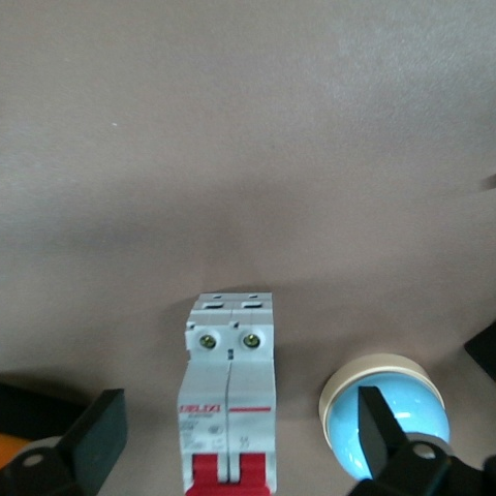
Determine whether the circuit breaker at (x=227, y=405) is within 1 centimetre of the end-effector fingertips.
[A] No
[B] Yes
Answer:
[A]
